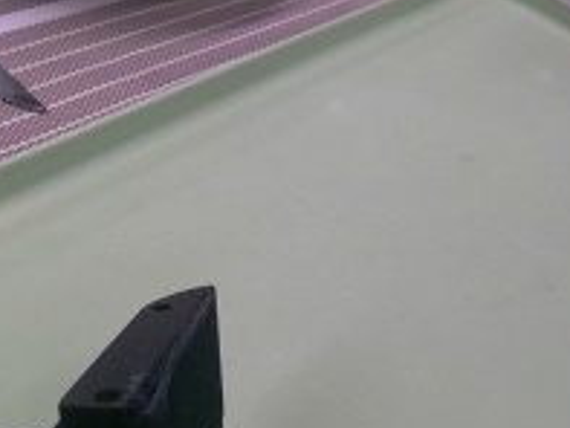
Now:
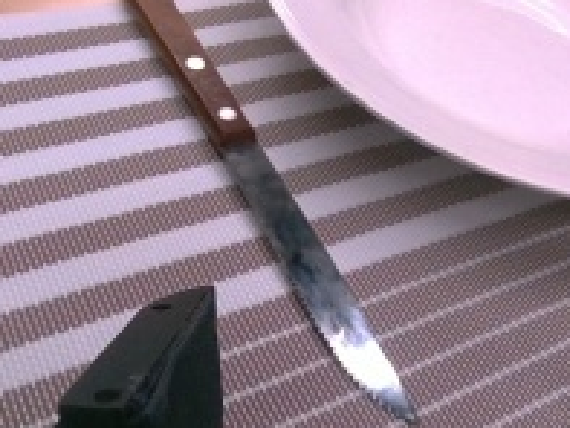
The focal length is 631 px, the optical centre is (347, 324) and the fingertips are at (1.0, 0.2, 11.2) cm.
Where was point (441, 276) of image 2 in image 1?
[61, 36]
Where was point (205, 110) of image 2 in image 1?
out of view
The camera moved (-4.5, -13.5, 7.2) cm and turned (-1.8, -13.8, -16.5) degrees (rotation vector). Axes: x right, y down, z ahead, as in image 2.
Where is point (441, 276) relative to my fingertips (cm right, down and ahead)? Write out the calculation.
Match in image 1: (61, 36)
Lens distortion: small
With the camera's turn undone = (61, 36) rotated by (1.8, 13.8, 16.5) degrees = (314, -16)
Disparity in y = -16 - 276 = -292 px
Pixels from centre = -16 - 324 = -340 px
Depth = (focal length * move down - pixels from centre * move ahead) / disparity = (631 * (-13.5) - (-340) * 7.2) / (-292) = (-8518.5 - (-2448)) / (-292) = -6070.5 / (-292) = 20.8 cm
Right of the camera = (x - centre x) * depth / focal length = (441 - 347) * 20.8 / 631 = 3.1 cm
Down from the camera = (y - centre y) * depth / focal length = (276 - 324) * 20.8 / 631 = -1.6 cm
Offset = (right, down, depth) - fingertips = (3.1, -1.6, 20.8) - (1.0, 0.2, 11.2) = (2.1, -1.8, 9.6) cm
Would the fingertips close on that exact spot? no
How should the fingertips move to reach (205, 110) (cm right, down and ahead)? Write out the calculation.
Match in image 1: out of view, so can't triangulate
Depth ~ 21.1 cm
Right of the camera = (x - centre x) * depth / focal length = (205 - 347) * 21.1 / 631 = -4.7 cm
Down from the camera = (y - centre y) * depth / focal length = (110 - 324) * 21.1 / 631 = -7.2 cm
Offset = (right, down, depth) - fingertips = (-4.7, -7.2, 21.1) - (1.0, 0.2, 11.2) = (-5.7, -7.4, 9.9) cm
Would the fingertips close on that exact spot? no
